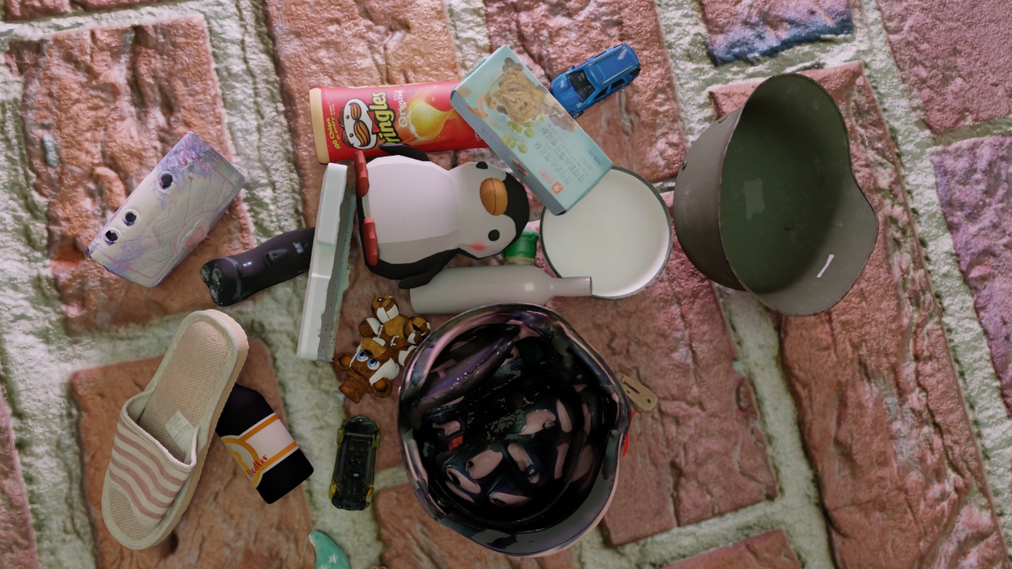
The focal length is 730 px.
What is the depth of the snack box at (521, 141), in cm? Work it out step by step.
Endpoints: (472, 69), (587, 195)
Physical size: about 18.0 cm
Apparent size = sqrt((587 - 472)^2 + (195 - 69)^2) = 171 px
Depth = focal length * physical size / apparent size = 730 * 18.0 / 171 = 76.8 cm
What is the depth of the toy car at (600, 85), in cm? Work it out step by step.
Endpoints: (558, 102), (635, 53)
Physical size: about 11.0 cm
Apparent size = sqrt((635 - 558)^2 + (102 - 53)^2) = 91 px
Depth = focal length * physical size / apparent size = 730 * 11.0 / 91 = 88.2 cm
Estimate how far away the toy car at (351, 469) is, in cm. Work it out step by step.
Endpoints: (362, 415), (349, 510)
Physical size: about 10.6 cm
Apparent size = sqrt((362 - 349)^2 + (510 - 415)^2) = 96 px
Depth = focal length * physical size / apparent size = 730 * 10.6 / 96 = 80.6 cm
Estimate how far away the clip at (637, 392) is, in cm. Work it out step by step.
Endpoints: (620, 373), (642, 412)
Physical size: about 5.2 cm
Apparent size = sqrt((642 - 620)^2 + (412 - 373)^2) = 45 px
Depth = focal length * physical size / apparent size = 730 * 5.2 / 45 = 84.4 cm
